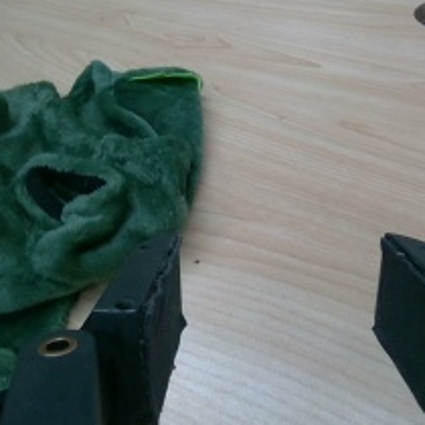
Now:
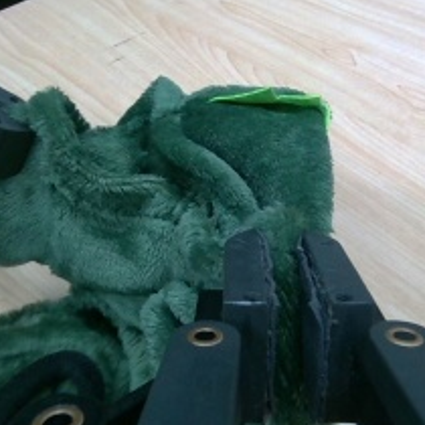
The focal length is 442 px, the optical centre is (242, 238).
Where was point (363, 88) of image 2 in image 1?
[135, 40]
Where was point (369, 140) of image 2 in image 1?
hidden
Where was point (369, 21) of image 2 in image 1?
out of view
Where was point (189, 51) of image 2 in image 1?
out of view
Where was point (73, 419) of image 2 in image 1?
on the gripper
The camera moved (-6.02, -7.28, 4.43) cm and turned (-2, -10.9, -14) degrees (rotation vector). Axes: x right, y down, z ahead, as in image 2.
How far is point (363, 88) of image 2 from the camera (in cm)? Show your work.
In image 1: (135, 40)
Lens distortion: small
Corrected for the turn = (135, 40) rotated by (2, 10.9, 14) degrees = (272, 15)
Disparity in x = 272 - 363 = -91 px
Pixels from centre = 272 - 242 = 30 px
Depth = (focal length × move right - pixels from centre × move ahead) / disparity = (442 × (-6.02) - 30 × 4.43) / (-91) = (-2660.84 - 132.9) / (-91) = -2793.74 / (-91) = 30.7 cm
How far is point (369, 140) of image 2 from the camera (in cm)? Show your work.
In image 1: hidden, so can't triangulate
Depth ≈ 27.0 cm
